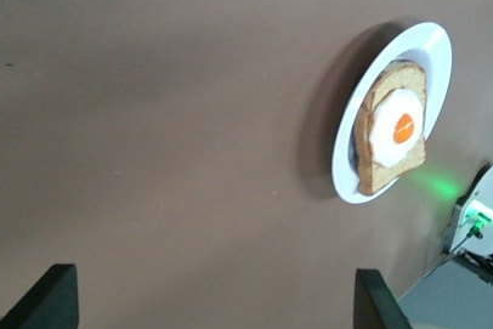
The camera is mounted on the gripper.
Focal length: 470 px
Question: Can you tell me the distance from the gripper's fingers to the egg slice at pixel <397, 126> in cm?
Answer: The gap from the gripper tips to the egg slice at pixel <397, 126> is around 40.0 centimeters.

Question: distance from camera to the plate at pixel <421, 44> in cm?
Answer: Seen from the camera, the plate at pixel <421, 44> lies at a depth of 51.5 centimeters.

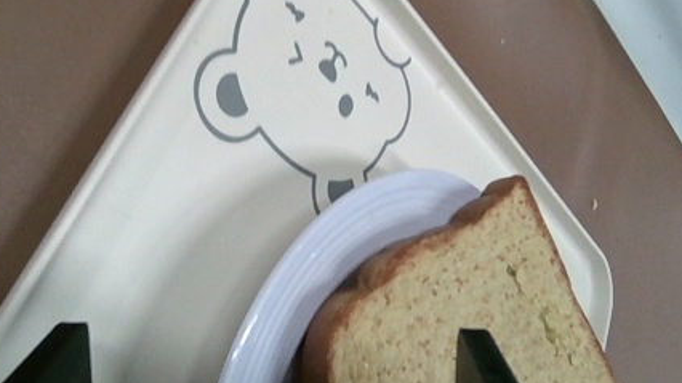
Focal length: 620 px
Question: Can you tell me the distance from the gripper's fingers to the tray at pixel <300, 87> in cm?
Answer: The gap from the gripper tips to the tray at pixel <300, 87> is around 12.7 centimeters.

Question: distance from camera to the bread at pixel <489, 271> in cm?
Answer: Seen from the camera, the bread at pixel <489, 271> lies at a depth of 24.7 centimeters.

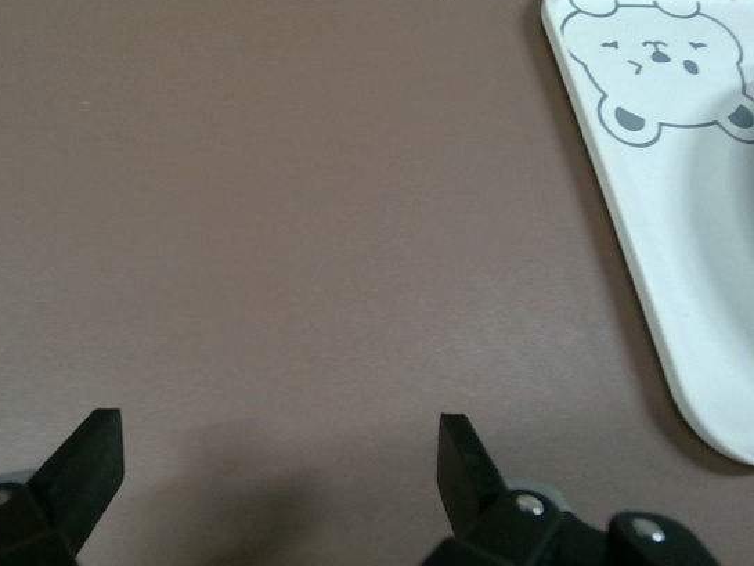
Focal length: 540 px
Question: Can you tell me the distance from the gripper's fingers to the tray at pixel <653, 47> in cm?
Answer: The gap from the gripper tips to the tray at pixel <653, 47> is around 30.3 centimeters.

